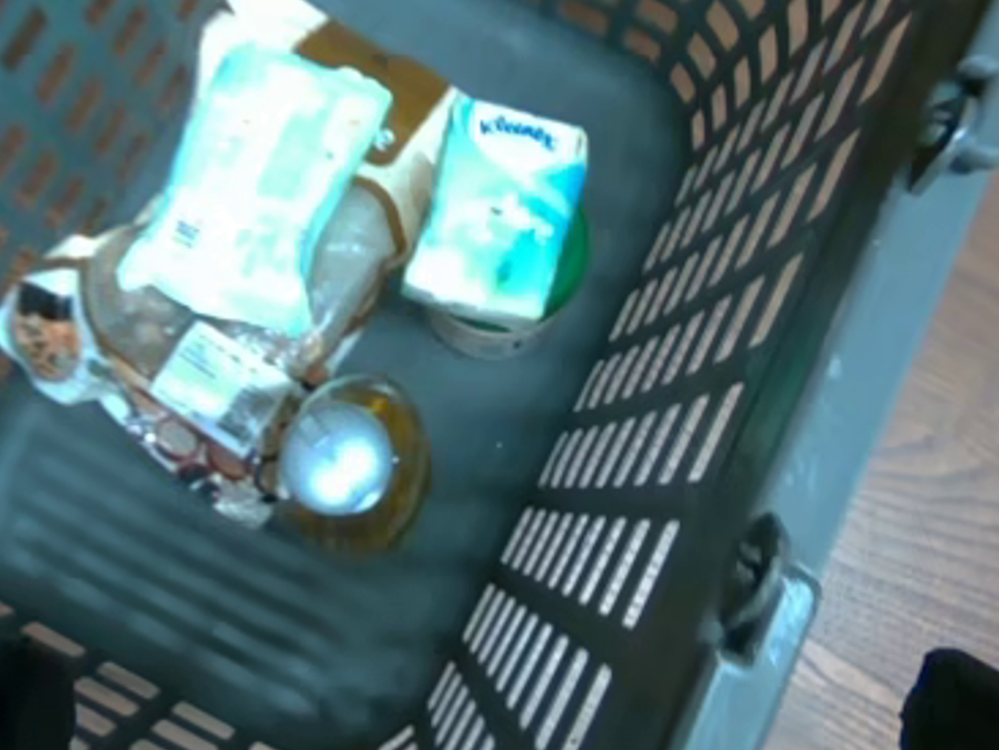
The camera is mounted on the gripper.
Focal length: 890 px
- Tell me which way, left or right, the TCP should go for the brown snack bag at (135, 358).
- left
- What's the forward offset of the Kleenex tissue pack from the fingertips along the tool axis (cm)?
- 23.6 centimetres
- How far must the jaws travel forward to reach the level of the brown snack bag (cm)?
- 26.7 centimetres
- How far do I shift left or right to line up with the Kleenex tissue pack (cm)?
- 0.9 centimetres to the right
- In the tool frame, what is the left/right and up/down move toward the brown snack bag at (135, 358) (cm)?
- 14.4 centimetres to the left, 8.7 centimetres down
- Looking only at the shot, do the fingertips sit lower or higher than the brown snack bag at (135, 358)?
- lower
